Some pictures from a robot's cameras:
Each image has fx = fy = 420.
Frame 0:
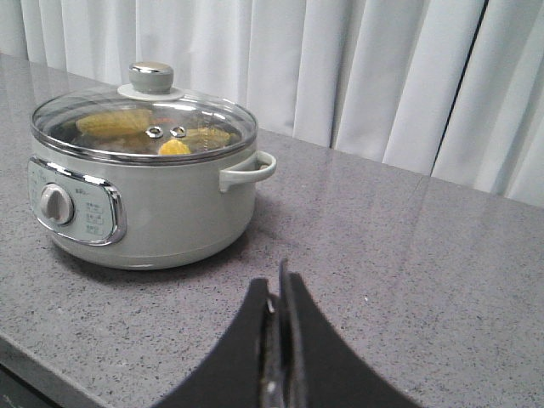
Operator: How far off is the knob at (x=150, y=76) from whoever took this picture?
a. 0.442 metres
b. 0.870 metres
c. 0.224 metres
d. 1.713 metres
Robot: a. 0.442 metres
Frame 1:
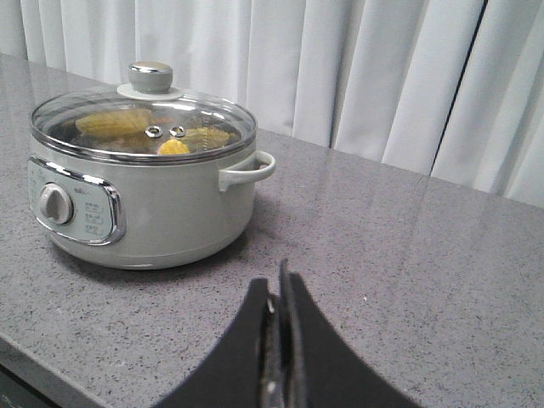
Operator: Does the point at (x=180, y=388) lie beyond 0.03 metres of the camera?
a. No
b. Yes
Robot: b. Yes
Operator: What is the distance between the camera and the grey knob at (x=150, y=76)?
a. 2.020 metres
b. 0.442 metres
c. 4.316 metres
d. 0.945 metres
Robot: b. 0.442 metres
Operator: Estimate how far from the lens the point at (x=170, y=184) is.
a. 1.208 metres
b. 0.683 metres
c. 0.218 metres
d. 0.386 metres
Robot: d. 0.386 metres
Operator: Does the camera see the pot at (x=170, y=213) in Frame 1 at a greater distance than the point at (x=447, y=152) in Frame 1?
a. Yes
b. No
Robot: b. No
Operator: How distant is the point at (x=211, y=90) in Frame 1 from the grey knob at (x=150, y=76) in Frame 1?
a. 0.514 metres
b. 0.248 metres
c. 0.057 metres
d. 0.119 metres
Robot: a. 0.514 metres
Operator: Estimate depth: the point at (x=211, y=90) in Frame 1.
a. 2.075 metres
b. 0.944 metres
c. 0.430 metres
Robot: b. 0.944 metres
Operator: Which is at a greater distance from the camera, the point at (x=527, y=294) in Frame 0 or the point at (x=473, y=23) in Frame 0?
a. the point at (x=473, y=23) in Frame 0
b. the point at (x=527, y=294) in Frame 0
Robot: a. the point at (x=473, y=23) in Frame 0
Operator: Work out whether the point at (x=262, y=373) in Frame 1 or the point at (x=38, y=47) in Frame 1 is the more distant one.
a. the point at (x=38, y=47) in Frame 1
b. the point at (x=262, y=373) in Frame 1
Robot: a. the point at (x=38, y=47) in Frame 1
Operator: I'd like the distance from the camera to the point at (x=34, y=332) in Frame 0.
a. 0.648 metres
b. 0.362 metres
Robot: b. 0.362 metres
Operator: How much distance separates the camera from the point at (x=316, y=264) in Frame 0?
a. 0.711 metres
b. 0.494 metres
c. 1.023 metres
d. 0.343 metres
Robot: b. 0.494 metres
